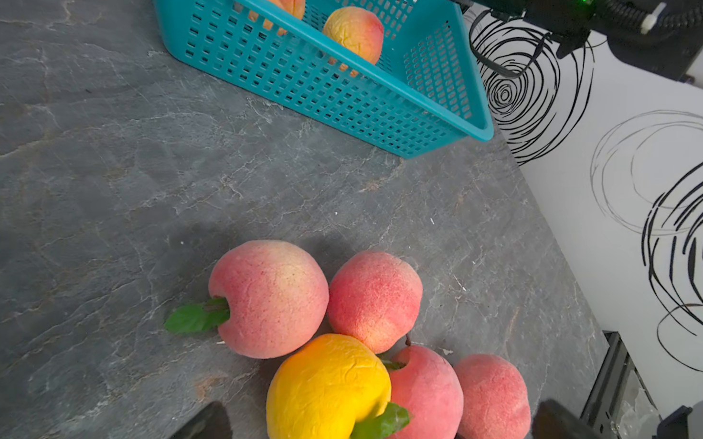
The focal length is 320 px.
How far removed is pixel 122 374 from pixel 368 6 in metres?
0.479

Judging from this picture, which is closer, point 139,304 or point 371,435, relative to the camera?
point 371,435

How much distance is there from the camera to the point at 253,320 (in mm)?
188

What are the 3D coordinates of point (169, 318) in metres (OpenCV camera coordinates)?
(-0.116, 0.061, 0.216)

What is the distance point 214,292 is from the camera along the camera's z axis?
0.683 ft

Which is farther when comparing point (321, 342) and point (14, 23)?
point (14, 23)

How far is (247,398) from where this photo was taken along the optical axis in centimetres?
22.3

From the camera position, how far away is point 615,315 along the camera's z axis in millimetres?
589

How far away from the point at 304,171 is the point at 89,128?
16.0 cm

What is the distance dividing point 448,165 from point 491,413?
0.324 m

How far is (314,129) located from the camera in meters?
0.356

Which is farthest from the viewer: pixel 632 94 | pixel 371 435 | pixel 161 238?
pixel 632 94

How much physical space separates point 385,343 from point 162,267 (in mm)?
163

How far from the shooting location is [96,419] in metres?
0.183

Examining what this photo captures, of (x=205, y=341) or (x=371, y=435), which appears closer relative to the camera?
(x=371, y=435)

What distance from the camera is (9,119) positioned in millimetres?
219

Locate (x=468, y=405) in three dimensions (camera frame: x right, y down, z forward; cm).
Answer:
(10.4, 15.5, 26.9)

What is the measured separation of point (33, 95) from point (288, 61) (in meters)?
0.167

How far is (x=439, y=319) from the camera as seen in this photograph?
13.70 inches

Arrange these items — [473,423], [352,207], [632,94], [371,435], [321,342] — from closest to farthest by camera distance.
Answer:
[371,435] < [321,342] < [473,423] < [352,207] < [632,94]

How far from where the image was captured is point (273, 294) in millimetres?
191

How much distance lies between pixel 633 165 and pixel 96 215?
747 mm

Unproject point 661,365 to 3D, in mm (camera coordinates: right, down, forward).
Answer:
(590, 259, 544)
